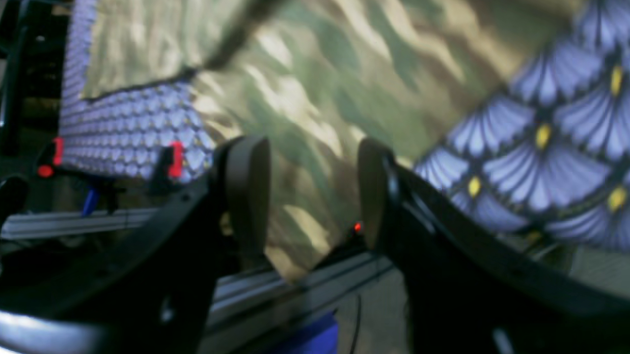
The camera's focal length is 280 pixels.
From the camera, how far is the spot at (309, 35)?
1: 249 millimetres
2: 163 millimetres

2

Work out how far the spot at (368, 335) is from the camera's viewpoint.
1: 332 millimetres
2: 909 millimetres
3: 201 millimetres
4: 550 millimetres

2

Depth of the spot at (161, 171) from the viewer?
1: 1151 millimetres
2: 254 millimetres
3: 541 millimetres

2

How far is the spot at (170, 188) located from the spot at (157, 83)?
1: 276 millimetres
2: 63 millimetres
3: 131 millimetres
4: 30 millimetres

3

Need depth of the spot at (539, 157) from the camera.
1: 50 millimetres
2: 99 millimetres

2

